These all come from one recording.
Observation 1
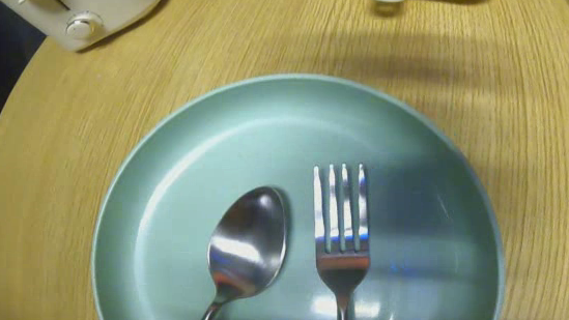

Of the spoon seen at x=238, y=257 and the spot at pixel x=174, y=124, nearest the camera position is the spoon seen at x=238, y=257.
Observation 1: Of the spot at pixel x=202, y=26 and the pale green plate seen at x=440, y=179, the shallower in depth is the pale green plate seen at x=440, y=179.
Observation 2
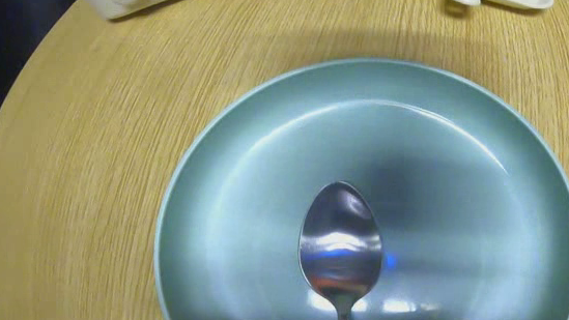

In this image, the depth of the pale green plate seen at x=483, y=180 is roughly 159 mm.
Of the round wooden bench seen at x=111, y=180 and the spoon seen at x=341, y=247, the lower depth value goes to the spoon.
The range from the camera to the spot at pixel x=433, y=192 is 166 mm.
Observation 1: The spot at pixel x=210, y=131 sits 200 mm from the camera.
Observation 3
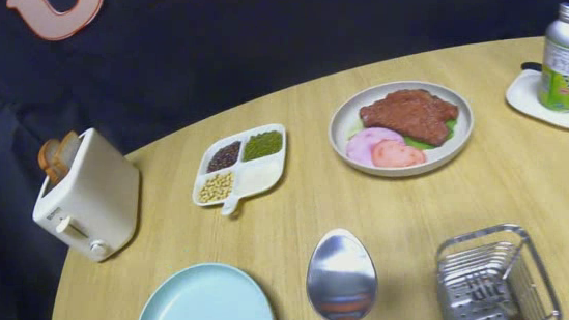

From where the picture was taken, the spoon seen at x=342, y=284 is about 145 mm away.
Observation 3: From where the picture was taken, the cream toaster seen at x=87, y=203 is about 474 mm away.
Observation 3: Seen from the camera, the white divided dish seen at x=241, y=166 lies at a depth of 555 mm.
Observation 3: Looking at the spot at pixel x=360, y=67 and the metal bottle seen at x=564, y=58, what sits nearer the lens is the metal bottle seen at x=564, y=58.
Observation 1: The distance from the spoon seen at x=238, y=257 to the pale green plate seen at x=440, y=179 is 110 mm.
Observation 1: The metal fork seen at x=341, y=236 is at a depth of 151 mm.
